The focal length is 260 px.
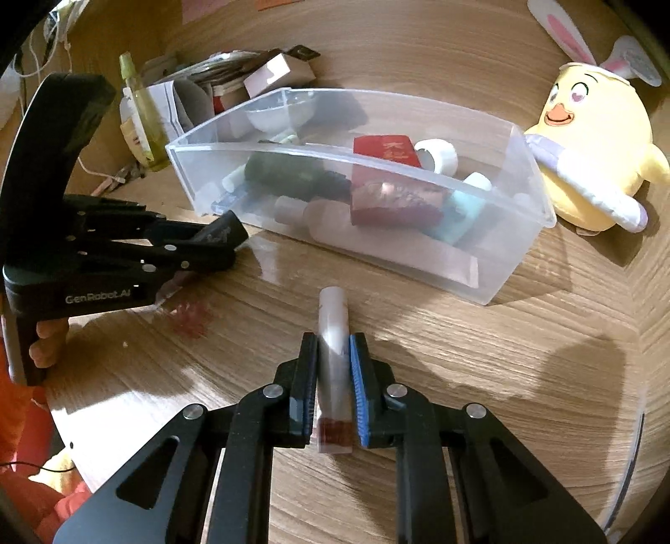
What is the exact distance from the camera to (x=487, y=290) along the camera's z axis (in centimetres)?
12.9

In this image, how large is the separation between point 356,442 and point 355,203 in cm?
11.8

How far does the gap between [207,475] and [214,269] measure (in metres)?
0.13

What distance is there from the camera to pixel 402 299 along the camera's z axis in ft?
0.48

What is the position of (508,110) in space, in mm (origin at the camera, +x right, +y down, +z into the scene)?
(226, -213, 216)

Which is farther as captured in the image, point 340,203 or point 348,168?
point 340,203

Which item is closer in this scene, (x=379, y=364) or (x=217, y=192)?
(x=379, y=364)

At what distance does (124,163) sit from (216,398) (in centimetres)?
51.1

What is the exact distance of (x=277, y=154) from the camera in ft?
0.41

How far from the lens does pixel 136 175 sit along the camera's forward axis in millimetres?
324

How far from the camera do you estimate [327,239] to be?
16.8 cm

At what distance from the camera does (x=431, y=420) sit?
6.1 cm

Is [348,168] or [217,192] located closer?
[348,168]

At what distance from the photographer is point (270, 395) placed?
0.07 m

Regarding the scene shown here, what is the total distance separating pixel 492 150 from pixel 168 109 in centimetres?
39.2

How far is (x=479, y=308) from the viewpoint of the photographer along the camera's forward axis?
13.8 cm

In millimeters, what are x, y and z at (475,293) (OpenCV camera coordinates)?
(86, 9, 136)

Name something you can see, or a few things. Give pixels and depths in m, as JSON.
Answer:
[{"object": "slim pale tube", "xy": [332, 355], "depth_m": 0.111}]
